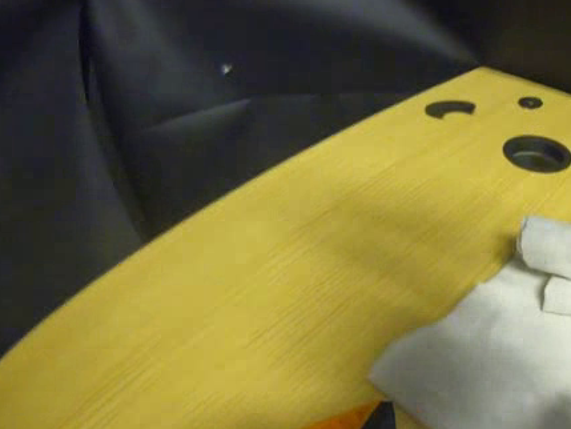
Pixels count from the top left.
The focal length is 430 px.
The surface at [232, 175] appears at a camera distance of 560 mm.
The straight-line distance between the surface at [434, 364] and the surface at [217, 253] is 154 mm.
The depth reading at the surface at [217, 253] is 269 mm.
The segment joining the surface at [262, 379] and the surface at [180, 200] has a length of 452 mm.
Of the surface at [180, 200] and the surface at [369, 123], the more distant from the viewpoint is the surface at [180, 200].
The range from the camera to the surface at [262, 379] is 191 mm.
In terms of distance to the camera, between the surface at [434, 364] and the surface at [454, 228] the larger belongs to the surface at [454, 228].
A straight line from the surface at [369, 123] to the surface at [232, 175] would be 251 mm long.
